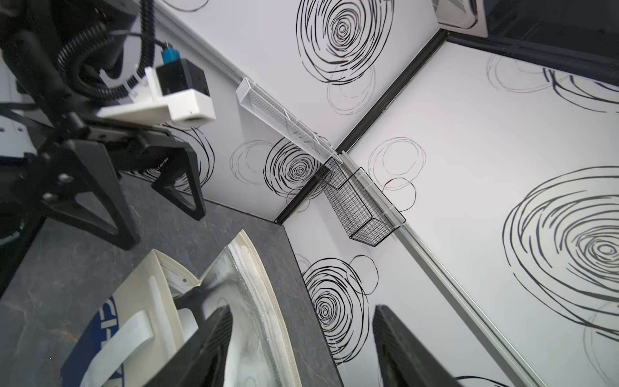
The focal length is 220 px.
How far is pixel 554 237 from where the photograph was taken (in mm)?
469

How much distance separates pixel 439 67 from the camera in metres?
0.764

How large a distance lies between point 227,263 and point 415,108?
80.5 centimetres

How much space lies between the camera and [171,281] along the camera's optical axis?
0.775 feet

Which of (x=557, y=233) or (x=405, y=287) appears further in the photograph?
(x=405, y=287)

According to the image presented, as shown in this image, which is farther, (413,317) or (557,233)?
(413,317)

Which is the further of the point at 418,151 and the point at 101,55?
the point at 418,151

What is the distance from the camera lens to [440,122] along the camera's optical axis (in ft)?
2.331

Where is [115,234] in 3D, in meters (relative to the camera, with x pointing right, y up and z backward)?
(-0.149, -0.031, -0.171)

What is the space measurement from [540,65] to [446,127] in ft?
0.780

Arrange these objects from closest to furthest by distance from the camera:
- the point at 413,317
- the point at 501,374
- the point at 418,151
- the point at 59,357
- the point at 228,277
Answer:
the point at 228,277
the point at 59,357
the point at 501,374
the point at 413,317
the point at 418,151

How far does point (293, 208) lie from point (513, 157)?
769mm

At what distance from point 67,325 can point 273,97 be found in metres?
0.658

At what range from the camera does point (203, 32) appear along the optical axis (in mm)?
538

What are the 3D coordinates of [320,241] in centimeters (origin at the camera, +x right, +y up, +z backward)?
(7.1, -18.7, -89.9)

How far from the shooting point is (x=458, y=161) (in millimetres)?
641

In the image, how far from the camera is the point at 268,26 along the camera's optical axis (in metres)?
0.579

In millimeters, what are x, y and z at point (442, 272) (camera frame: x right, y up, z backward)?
(359, -193, -559)

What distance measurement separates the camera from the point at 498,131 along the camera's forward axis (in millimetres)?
592

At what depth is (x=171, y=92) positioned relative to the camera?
0.599 feet

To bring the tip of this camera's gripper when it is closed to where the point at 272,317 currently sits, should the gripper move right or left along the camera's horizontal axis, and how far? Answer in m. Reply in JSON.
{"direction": "left", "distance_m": 0.036}

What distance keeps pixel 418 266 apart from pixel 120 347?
67.1 centimetres

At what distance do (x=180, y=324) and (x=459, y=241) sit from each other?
659mm

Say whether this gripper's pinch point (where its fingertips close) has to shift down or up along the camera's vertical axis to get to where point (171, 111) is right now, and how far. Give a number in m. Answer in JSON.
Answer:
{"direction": "up", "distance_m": 0.115}

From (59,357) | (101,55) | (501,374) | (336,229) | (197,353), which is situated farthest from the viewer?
(336,229)

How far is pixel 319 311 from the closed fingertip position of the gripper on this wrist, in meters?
0.782

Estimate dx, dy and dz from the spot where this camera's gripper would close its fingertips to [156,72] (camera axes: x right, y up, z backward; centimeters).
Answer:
(-12.4, 14.5, -8.6)
